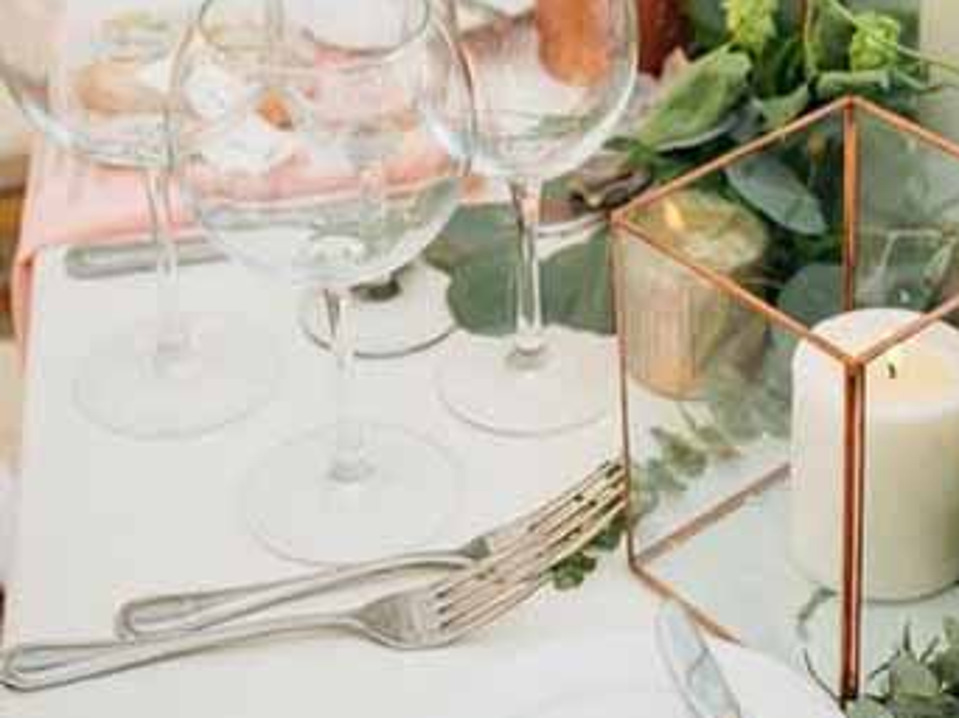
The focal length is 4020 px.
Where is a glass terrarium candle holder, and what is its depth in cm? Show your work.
Position in the image: (834, 380)
Edges: (766, 649), (901, 122)
Size in pixels = sqrt((901 - 766)**2 + (649 - 122)**2) = 544 px
Physical size ~ 16.3 cm
Distance from the camera = focal length * physical size / size in pixels = 4020 * 16.3 / 544 = 120.5 cm
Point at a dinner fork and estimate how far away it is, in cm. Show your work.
Position in the image: (422, 562)
Edges: (119, 635), (623, 500)
Size in pixels = sqrt((623 - 119)**2 + (635 - 500)**2) = 522 px
Physical size ~ 16.0 cm
Distance from the camera = focal length * physical size / size in pixels = 4020 * 16.0 / 522 = 123.2 cm
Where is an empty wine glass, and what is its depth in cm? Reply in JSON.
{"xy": [326, 208], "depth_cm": 120.5}
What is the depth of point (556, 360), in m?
1.331
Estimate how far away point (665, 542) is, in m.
1.235
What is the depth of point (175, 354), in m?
1.335
